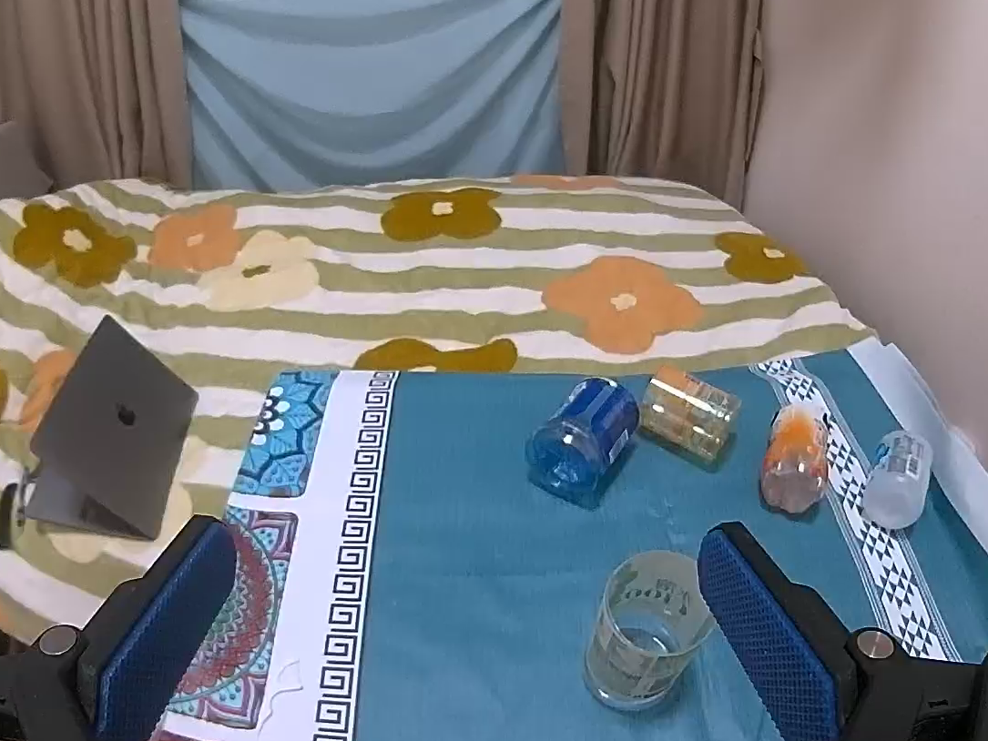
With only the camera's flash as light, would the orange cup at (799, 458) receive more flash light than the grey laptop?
Yes
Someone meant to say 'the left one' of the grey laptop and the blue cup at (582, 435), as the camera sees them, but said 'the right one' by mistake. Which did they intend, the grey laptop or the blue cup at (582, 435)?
The grey laptop
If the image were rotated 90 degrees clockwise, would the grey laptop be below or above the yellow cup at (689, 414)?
Above
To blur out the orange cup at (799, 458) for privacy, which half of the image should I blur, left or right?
Right
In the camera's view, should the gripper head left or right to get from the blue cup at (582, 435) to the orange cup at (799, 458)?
Right
